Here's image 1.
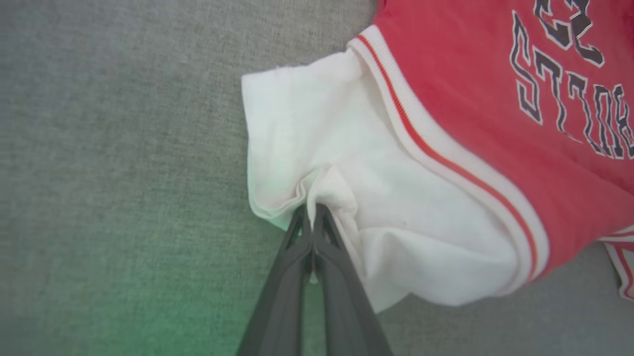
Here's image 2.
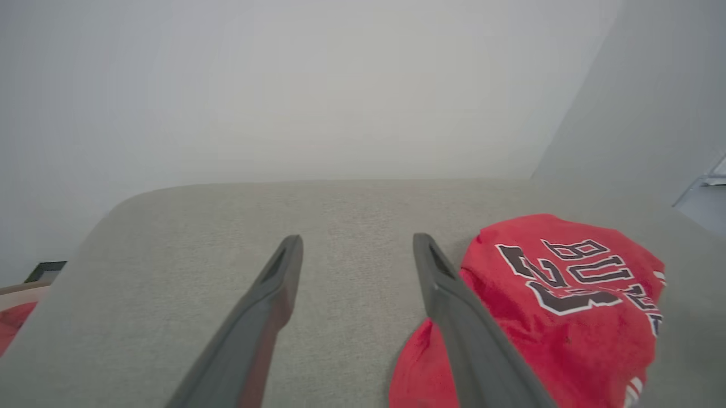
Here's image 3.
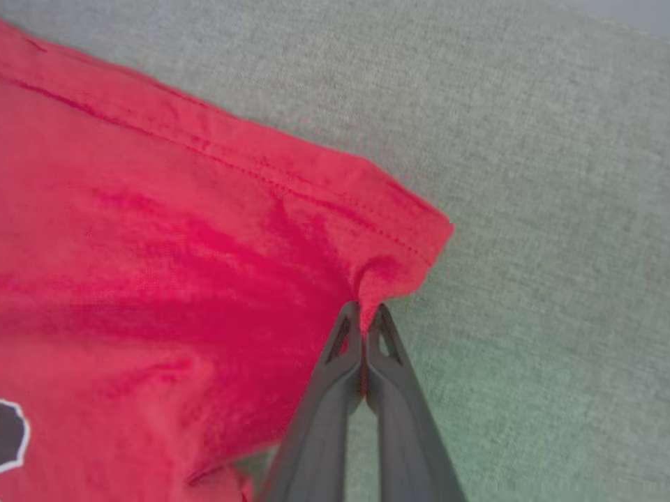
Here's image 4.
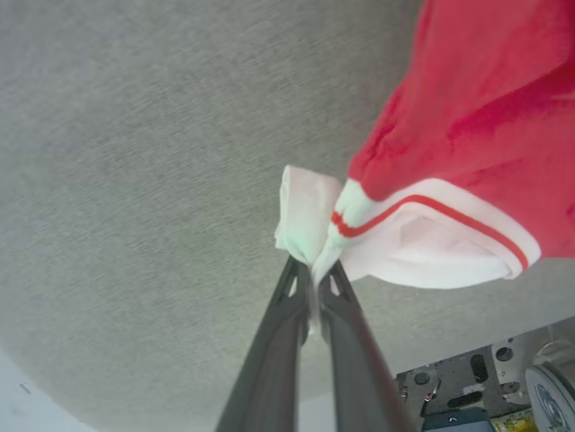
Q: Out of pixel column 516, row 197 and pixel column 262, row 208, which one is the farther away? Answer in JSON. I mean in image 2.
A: {"value": "pixel column 516, row 197"}
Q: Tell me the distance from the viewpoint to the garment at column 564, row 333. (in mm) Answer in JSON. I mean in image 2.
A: {"value_mm": 209}
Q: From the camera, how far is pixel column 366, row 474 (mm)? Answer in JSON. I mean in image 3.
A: {"value_mm": 129}
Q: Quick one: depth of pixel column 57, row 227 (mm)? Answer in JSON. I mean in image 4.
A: {"value_mm": 198}
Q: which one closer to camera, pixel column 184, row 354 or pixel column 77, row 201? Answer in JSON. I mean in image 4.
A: {"value": "pixel column 77, row 201"}
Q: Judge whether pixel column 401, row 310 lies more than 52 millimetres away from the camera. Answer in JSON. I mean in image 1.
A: {"value": true}
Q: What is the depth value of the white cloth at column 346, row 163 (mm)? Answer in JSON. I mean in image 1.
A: {"value_mm": 99}
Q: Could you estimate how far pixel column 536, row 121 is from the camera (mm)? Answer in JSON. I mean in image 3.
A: {"value_mm": 135}
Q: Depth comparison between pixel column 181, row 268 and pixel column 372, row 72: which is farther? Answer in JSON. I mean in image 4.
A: {"value": "pixel column 181, row 268"}
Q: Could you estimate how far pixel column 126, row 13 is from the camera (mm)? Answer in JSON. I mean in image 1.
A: {"value_mm": 88}
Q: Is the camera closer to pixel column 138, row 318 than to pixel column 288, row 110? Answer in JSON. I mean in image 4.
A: {"value": false}
